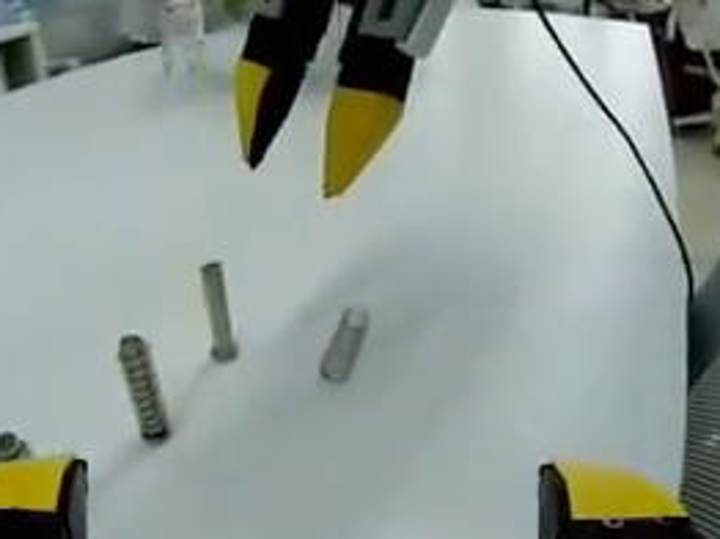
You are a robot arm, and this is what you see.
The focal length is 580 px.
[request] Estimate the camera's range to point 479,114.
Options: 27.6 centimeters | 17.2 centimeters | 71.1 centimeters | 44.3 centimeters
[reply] 71.1 centimeters
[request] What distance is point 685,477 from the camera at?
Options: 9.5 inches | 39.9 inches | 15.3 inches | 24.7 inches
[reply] 9.5 inches
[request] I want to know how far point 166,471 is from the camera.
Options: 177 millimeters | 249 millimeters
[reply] 249 millimeters
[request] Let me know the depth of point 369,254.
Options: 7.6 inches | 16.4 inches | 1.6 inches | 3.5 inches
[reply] 16.4 inches
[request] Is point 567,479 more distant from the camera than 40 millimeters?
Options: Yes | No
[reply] Yes
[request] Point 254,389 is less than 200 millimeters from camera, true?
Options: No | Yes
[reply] No
